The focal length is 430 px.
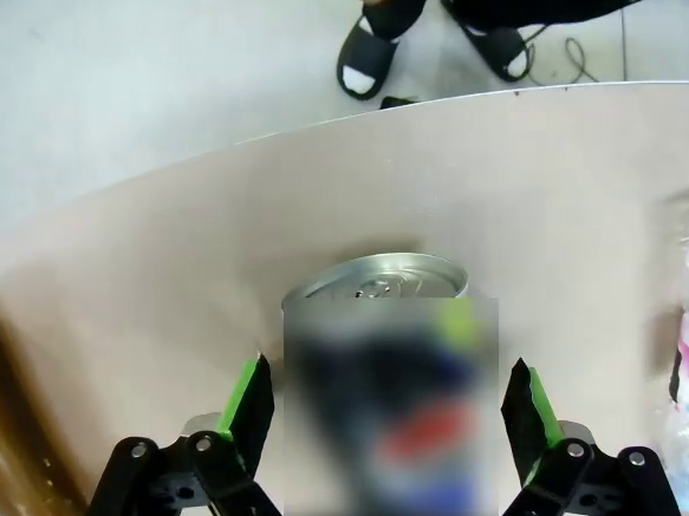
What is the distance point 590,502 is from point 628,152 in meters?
0.131

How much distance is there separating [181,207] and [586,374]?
0.584ft

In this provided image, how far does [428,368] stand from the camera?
0.351 ft

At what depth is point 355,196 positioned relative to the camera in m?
0.138

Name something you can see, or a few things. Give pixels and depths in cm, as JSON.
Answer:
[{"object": "black can", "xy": [378, 281], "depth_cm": 13.5}]

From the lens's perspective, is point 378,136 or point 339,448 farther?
point 378,136

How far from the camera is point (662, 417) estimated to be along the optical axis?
0.176 metres

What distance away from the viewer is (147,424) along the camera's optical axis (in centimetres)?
15.0

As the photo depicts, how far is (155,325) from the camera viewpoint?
0.465 ft

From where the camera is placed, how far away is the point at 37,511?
123mm

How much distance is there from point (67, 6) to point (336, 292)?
67.9cm

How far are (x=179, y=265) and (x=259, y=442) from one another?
0.064 metres

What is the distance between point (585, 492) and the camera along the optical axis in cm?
8.4

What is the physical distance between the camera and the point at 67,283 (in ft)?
0.444

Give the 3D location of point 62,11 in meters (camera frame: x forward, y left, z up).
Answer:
(0.477, 0.440, 0.388)

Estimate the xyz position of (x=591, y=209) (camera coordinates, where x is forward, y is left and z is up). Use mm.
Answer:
(146, -95, 20)

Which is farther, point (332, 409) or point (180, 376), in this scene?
point (180, 376)
